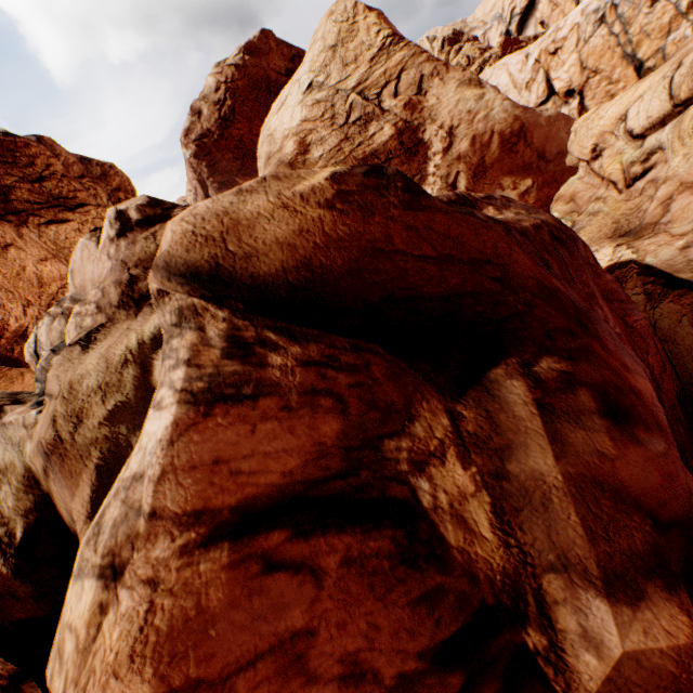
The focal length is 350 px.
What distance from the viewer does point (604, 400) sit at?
4812mm

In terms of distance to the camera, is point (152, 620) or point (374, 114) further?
point (374, 114)

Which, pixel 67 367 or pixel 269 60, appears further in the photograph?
pixel 269 60

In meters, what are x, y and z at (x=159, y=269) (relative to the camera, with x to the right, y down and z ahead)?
(-2.76, -1.14, 5.11)

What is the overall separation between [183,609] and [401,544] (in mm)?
2326

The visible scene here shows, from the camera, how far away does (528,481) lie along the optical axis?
415 cm

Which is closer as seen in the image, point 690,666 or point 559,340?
point 690,666

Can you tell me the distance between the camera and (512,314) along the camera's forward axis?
543 centimetres

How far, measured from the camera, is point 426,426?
15.1ft

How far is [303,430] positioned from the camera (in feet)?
14.3

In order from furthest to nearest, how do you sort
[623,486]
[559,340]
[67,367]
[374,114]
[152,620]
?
1. [374,114]
2. [67,367]
3. [559,340]
4. [623,486]
5. [152,620]

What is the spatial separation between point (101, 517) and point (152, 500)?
0.54 metres

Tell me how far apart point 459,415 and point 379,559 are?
6.63ft

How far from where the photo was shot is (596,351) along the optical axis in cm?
556

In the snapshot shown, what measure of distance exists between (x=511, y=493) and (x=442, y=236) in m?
3.68

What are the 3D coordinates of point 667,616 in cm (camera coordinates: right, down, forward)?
(327, 275, 353)

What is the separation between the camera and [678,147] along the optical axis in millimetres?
14297

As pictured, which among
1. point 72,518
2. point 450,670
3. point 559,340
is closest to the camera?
point 450,670

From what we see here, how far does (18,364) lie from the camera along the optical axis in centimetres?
2155

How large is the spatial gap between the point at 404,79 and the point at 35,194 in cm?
2924

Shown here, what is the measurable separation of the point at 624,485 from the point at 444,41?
92.5 metres

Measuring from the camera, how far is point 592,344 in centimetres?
559

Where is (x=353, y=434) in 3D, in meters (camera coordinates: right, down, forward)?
(0.09, 1.15, 4.52)
